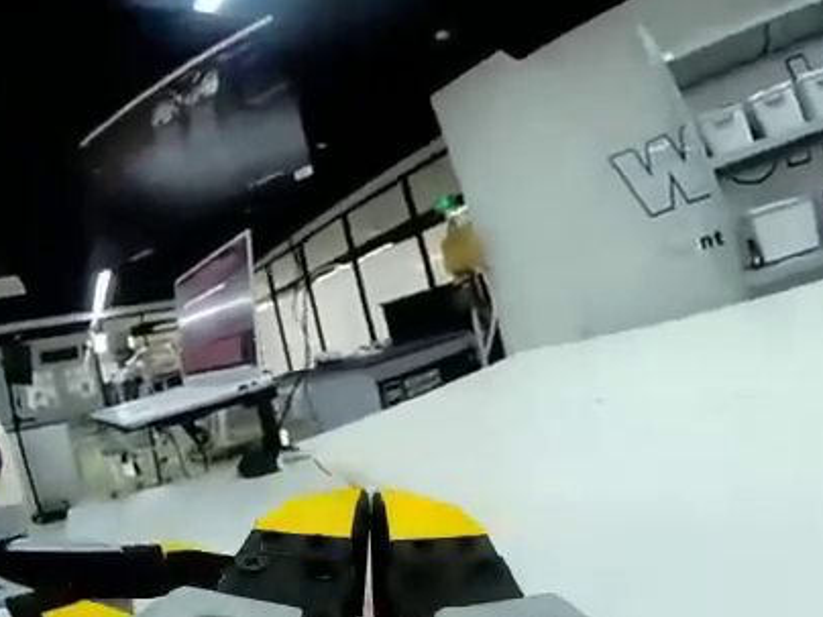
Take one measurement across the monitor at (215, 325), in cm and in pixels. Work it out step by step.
True size ≈ 22.0 cm
Endpoints: (212, 253), (218, 369)
Size in pixels = √((218 - 212)² + (369 - 253)²) = 116 px
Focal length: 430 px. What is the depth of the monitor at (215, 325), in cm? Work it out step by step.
Depth = focal length × true size / size in pixels = 430 × 22.0 / 116 = 81.6 cm
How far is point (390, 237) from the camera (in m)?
4.365
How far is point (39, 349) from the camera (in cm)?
447.4
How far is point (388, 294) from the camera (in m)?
4.469
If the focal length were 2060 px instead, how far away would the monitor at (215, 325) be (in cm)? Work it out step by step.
Depth = focal length × true size / size in pixels = 2060 × 22.0 / 116 = 390.7 cm
